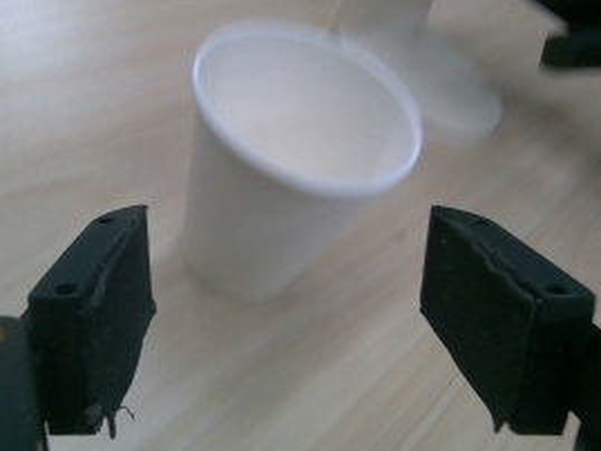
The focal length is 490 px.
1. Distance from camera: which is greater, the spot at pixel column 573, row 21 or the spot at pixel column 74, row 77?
spot at pixel column 573, row 21
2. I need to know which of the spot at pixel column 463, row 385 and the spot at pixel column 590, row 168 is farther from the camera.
spot at pixel column 590, row 168
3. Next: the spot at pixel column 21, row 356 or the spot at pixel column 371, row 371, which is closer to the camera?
spot at pixel column 21, row 356
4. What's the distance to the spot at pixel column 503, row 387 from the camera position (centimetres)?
7.8
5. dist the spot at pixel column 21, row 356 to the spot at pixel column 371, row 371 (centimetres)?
17.2
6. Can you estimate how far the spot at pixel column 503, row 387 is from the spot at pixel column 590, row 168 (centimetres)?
34.6
